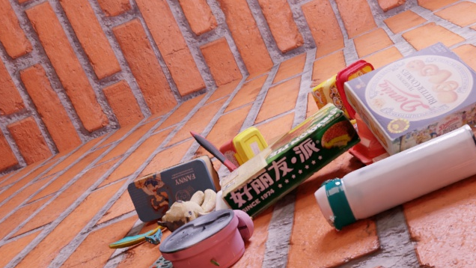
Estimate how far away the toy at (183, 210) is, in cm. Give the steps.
Edge pixels: (158, 224), (216, 194)
Actual span parallel to the image plane ≈ 11.3 cm
Apparent span = √((216 − 158)² + (224 − 194)²) = 65 px
Focal length ≈ 690 px
Depth = focal length × actual span / apparent span = 690 × 11.3 / 65 = 120.0 cm
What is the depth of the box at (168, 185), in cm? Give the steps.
Edge pixels: (134, 207), (217, 172)
Actual span parallel to the image plane ≈ 17.5 cm
Apparent span = √((217 − 134)² + (207 − 172)²) = 90 px
Depth = focal length × actual span / apparent span = 690 × 17.5 / 90 = 134.2 cm
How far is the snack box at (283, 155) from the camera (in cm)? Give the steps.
Edge pixels: (227, 207), (349, 120)
Actual span parallel to the image plane ≈ 25.1 cm
Apparent span = √((349 − 227)² + (207 − 120)²) = 150 px
Depth = focal length × actual span / apparent span = 690 × 25.1 / 150 = 115.5 cm
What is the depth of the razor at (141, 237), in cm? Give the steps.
Edge pixels: (109, 247), (165, 222)
Actual span parallel to the image plane ≈ 11.1 cm
Apparent span = √((165 − 109)² + (247 − 222)²) = 61 px
Depth = focal length × actual span / apparent span = 690 × 11.1 / 61 = 125.6 cm
